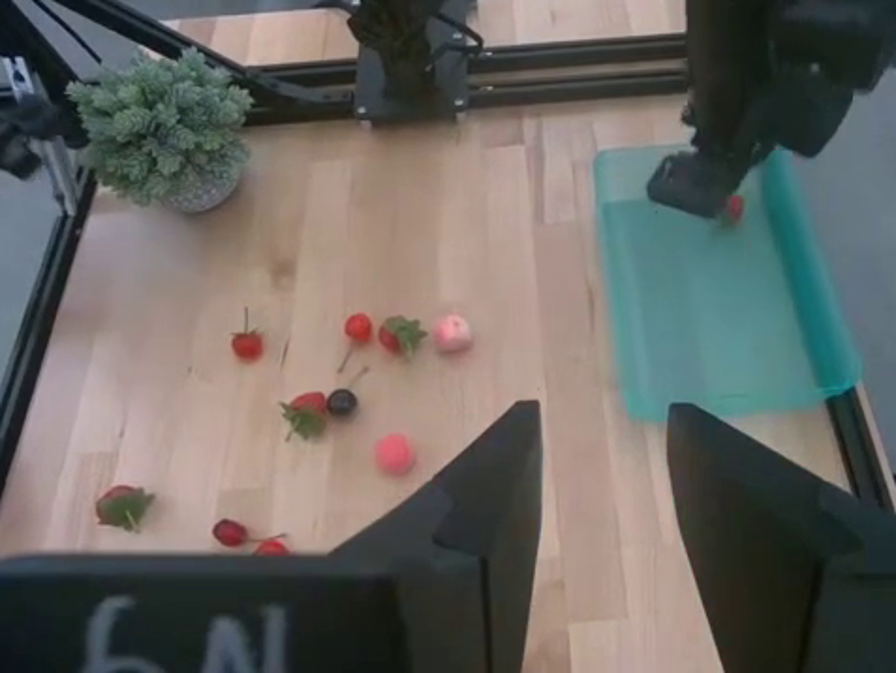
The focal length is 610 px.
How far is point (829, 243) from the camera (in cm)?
160.3
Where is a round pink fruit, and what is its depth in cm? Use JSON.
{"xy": [393, 448], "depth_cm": 50.3}
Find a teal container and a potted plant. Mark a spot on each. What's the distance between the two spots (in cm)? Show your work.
Teal container: at (731, 337), depth ≈ 56.1 cm
Potted plant: at (164, 109), depth ≈ 52.4 cm
Difference across the image ≈ 54.0 cm
Depth difference = 56.1 - 52.4 = 3.7 cm
Straight-line distance = √(difference across the image² + depth difference²) = √(54.0² + 3.7²) = 54.1 cm
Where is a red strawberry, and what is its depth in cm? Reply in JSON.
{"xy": [401, 335], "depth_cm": 54.0}
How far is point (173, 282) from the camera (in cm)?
59.6
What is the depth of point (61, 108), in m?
0.620
